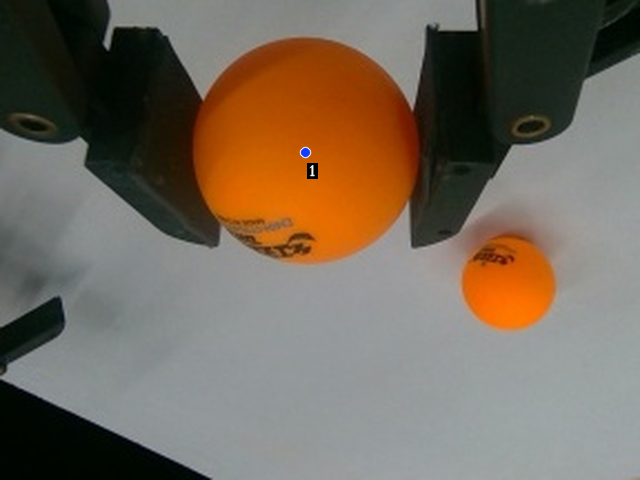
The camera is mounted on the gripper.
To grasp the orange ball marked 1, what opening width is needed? I'd put it at 4.1 centimetres.
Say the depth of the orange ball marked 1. It's 7.9 centimetres away.
